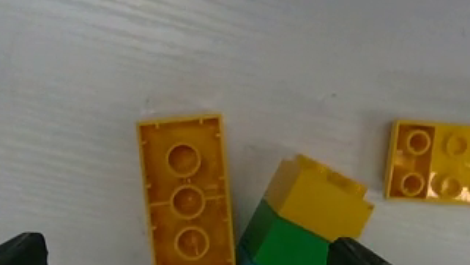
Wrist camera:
Q1. What about the orange lego at x=185, y=172, within 6.3 inches of the jaw tips? Write 1 for yes and 0 for no.
A1. 1

